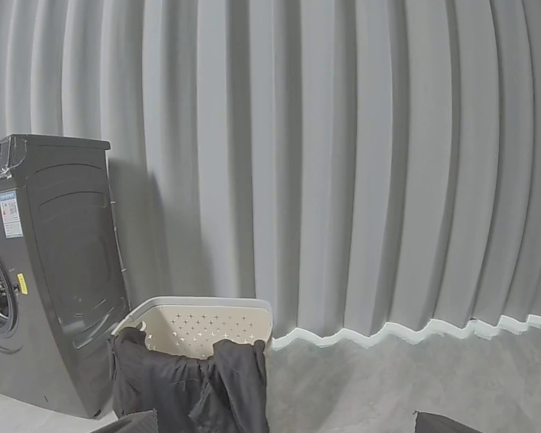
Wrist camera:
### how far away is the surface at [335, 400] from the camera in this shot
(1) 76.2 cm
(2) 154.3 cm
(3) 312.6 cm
1

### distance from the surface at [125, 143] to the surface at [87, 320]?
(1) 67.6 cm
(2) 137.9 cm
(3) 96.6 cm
1

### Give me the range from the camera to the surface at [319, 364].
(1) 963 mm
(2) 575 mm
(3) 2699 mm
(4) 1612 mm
1

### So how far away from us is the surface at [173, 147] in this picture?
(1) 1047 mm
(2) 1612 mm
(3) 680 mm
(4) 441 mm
1

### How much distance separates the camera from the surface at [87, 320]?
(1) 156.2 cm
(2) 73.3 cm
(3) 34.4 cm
2

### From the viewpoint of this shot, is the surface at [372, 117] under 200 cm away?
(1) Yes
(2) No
1

